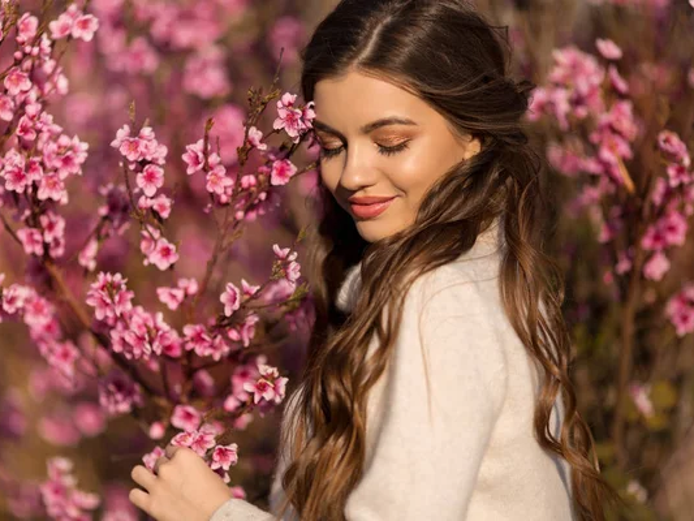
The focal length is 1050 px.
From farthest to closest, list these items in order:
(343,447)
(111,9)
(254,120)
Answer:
(111,9), (254,120), (343,447)

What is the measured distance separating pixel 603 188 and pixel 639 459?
1.17 meters

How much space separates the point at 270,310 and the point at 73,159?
2.08 feet

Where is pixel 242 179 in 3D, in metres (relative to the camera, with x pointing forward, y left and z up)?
(2.50, 0.25, 0.19)

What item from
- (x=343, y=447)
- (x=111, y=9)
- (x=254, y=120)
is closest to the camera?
(x=343, y=447)

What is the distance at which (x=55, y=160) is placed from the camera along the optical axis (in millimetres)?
2465

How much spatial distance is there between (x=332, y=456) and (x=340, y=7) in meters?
0.97

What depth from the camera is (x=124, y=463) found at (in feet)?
14.5

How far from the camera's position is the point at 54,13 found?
14.3 feet

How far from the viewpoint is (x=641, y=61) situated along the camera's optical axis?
3.94 metres

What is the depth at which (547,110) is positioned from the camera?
3710 millimetres

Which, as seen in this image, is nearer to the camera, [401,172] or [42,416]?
[401,172]

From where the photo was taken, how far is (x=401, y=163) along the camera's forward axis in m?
2.09

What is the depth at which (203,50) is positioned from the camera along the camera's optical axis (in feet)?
14.6

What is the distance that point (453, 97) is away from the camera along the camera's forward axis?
211 centimetres

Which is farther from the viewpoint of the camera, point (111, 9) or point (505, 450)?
point (111, 9)

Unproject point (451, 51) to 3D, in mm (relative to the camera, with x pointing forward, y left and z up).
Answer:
(2167, -215, 431)

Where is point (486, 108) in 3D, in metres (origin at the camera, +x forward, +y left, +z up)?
(2.20, -0.29, 0.32)

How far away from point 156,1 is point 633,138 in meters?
2.02

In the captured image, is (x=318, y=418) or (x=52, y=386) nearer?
(x=318, y=418)

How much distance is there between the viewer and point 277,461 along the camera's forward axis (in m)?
2.31

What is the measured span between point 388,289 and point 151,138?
2.38ft

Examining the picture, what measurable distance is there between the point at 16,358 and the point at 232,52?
64.6 inches
